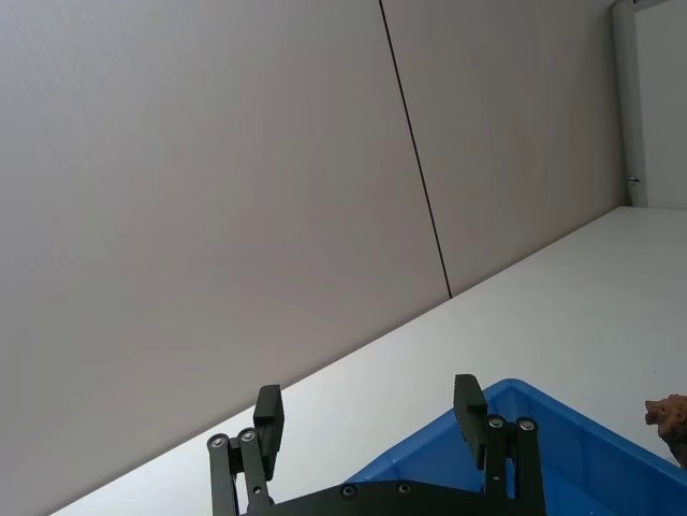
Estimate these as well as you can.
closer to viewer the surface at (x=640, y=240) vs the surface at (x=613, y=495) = the surface at (x=613, y=495)
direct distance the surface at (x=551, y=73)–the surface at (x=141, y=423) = 75.6 cm
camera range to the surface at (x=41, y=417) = 41.9 cm
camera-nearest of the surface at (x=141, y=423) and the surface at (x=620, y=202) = the surface at (x=141, y=423)
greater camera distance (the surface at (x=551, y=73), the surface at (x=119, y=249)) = the surface at (x=551, y=73)
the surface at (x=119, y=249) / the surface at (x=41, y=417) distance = 18.3 cm
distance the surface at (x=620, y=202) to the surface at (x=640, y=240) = 17.7 cm
